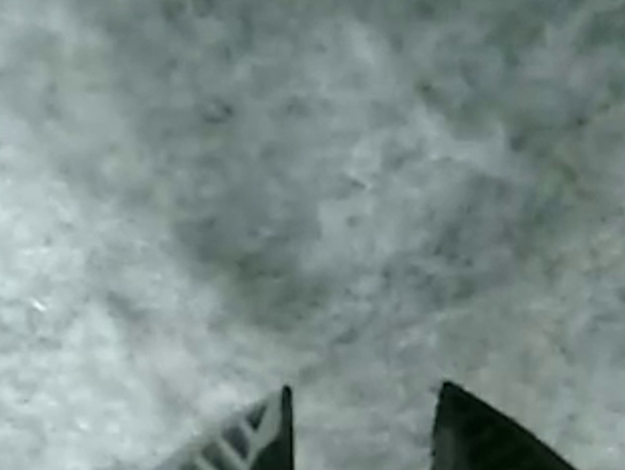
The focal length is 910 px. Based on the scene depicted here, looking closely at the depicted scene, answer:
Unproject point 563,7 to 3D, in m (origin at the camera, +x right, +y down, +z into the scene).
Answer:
(0.026, -0.023, 0.093)

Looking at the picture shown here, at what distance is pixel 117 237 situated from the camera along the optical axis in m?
0.115

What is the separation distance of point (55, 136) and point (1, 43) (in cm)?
1.2

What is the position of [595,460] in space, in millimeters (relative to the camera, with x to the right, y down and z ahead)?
(47, 37, 146)

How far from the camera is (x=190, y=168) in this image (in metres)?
0.108

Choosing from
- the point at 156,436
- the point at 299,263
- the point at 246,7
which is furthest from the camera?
the point at 156,436

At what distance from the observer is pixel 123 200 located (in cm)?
11.1

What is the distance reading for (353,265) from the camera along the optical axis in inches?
4.63

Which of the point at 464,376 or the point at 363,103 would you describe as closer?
the point at 363,103

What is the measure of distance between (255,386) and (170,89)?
0.051 metres

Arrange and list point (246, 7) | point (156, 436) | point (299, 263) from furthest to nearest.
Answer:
point (156, 436) → point (299, 263) → point (246, 7)

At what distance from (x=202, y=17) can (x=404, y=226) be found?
36 millimetres

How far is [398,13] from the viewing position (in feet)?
0.309

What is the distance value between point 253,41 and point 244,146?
0.044ft

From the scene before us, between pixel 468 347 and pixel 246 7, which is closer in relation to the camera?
pixel 246 7

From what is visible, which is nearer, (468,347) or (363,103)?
(363,103)

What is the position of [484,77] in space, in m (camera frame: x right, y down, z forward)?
(0.019, -0.017, 0.099)

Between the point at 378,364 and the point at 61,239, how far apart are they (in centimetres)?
4.7

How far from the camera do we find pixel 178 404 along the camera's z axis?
0.448 feet

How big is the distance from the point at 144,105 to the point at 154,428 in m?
0.058

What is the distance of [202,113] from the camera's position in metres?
0.103

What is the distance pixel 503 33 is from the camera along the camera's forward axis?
9.5 centimetres

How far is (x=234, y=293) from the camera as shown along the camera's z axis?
0.121 m
